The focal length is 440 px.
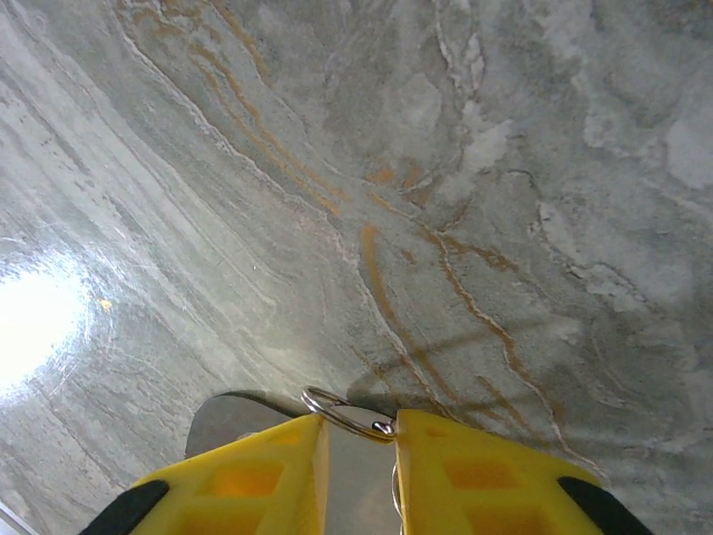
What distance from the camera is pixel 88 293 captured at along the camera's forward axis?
0.13 metres

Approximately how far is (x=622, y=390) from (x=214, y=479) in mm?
74

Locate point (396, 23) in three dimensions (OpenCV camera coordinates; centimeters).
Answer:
(0.6, -4.0, 7.1)

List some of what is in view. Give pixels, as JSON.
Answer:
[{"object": "wire split ring", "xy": [348, 421]}]

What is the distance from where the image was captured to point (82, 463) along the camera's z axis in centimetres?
16.8

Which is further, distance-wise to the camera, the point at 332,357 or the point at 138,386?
the point at 138,386

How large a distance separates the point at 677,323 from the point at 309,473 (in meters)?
0.07

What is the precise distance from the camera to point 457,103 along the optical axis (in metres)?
0.07

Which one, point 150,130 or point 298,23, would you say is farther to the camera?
point 150,130

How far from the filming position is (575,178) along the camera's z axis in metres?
0.07

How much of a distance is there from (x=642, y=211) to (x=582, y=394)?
3.7 cm

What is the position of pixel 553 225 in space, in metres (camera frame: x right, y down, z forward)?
(0.034, -0.007, 0.075)

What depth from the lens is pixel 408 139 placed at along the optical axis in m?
0.08

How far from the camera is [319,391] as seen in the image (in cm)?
10.9

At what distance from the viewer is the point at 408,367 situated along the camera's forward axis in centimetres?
9.7

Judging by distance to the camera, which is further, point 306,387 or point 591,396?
point 306,387

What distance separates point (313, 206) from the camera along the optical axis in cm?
9.0

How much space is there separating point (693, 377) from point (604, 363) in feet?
0.05
